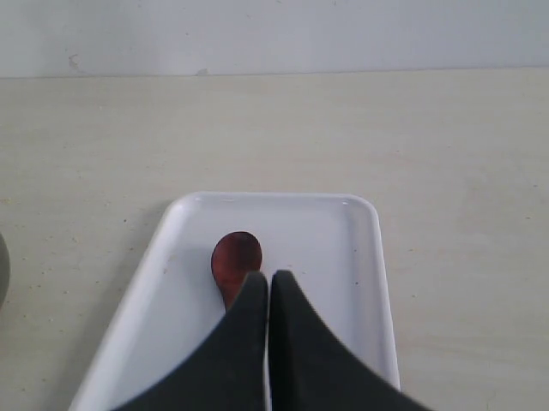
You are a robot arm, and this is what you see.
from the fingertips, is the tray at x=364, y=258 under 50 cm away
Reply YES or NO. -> YES
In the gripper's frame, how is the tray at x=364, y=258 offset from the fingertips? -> right: 7.9 cm / down: 10.5 cm / forward: 20.7 cm
